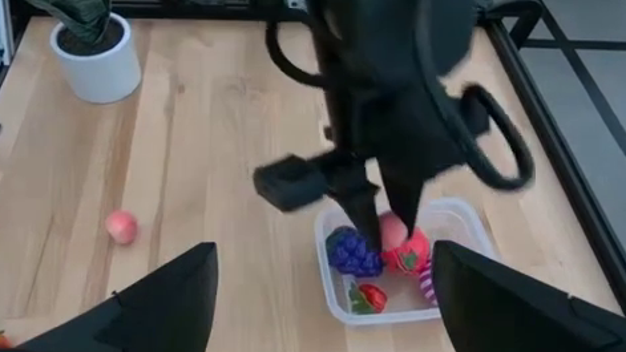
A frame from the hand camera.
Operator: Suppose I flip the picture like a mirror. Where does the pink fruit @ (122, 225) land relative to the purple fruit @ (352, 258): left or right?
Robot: right
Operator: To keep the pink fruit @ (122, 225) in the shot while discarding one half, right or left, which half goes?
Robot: right
